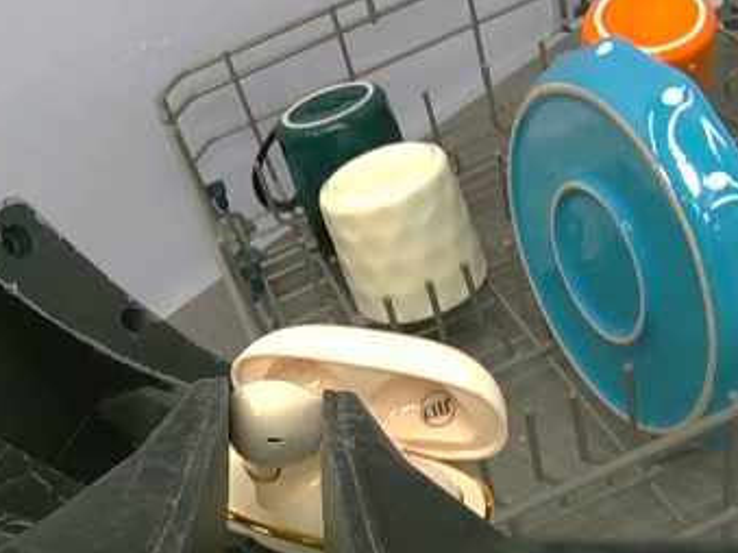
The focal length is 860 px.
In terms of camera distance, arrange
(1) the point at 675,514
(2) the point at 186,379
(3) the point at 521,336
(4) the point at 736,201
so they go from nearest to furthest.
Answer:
(2) the point at 186,379, (4) the point at 736,201, (1) the point at 675,514, (3) the point at 521,336

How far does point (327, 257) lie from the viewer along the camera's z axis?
0.609 metres

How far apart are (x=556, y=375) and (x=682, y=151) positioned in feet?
0.735

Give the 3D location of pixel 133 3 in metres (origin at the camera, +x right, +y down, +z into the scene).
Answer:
(-0.175, -0.202, 0.624)

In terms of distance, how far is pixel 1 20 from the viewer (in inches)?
22.50

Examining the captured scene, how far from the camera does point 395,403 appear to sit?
156mm

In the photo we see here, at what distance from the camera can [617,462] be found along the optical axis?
30.2 cm

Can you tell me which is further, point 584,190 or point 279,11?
point 279,11

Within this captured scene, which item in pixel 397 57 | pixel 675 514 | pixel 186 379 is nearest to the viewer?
pixel 186 379

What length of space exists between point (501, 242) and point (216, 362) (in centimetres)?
44.8

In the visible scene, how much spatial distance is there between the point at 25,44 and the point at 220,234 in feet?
0.647

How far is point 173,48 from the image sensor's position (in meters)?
0.658

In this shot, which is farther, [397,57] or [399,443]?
[397,57]

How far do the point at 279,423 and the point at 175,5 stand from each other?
0.565 meters

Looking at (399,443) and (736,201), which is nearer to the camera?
(399,443)

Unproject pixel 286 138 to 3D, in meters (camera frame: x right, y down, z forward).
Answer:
(-0.058, -0.095, 0.589)

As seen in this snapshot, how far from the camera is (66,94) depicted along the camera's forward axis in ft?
2.032

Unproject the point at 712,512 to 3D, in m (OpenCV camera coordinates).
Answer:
(0.175, 0.121, 0.448)

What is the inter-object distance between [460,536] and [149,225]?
65.6cm

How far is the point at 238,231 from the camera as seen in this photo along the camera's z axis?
636 millimetres

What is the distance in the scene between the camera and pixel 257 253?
0.646 m

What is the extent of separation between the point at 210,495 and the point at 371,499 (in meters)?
0.020

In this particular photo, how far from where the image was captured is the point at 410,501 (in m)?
0.093
